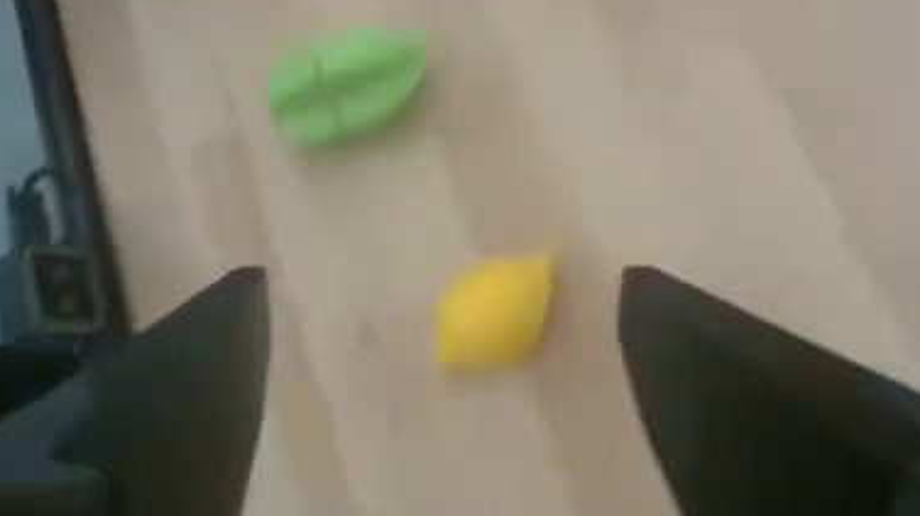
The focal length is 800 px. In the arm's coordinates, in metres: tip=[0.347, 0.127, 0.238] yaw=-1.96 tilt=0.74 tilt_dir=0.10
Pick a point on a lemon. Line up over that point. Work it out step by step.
Lemon: at (490, 309)
Going straight down, the gripper lands at: (647, 372)
Error right in the picture ~ -0.054 m
Error up in the picture ~ 0.024 m
Picture right, in the arm's axes = (cos(yaw), sin(yaw)) = (cos(-1.96), sin(-1.96)) = (-0.379, -0.925)
Picture up, in the arm's axes = (-sin(yaw), cos(yaw)) = (0.925, -0.379)
Move = error right * picture right + error up * picture up = -0.054 * (-0.379, -0.925) + 0.024 * (0.925, -0.379) = (0.043, 0.041) m
Goal = tip + move = (0.347, 0.127) + (0.043, 0.041) = (0.390, 0.168) m
Length of the move = sqrt(0.043**2 + 0.041**2) = 0.059 m
Lined up to begin with (within 0.02 m)? 0.059 >= 0.02, so no
